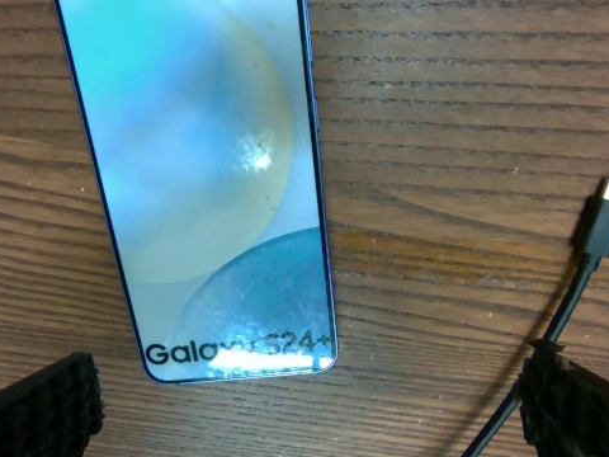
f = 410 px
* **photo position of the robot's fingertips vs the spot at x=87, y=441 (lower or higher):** higher
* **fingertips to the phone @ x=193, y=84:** 91 millimeters
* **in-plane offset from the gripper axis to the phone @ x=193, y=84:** left 32 millimeters; up 56 millimeters
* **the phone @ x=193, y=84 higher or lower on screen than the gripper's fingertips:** higher
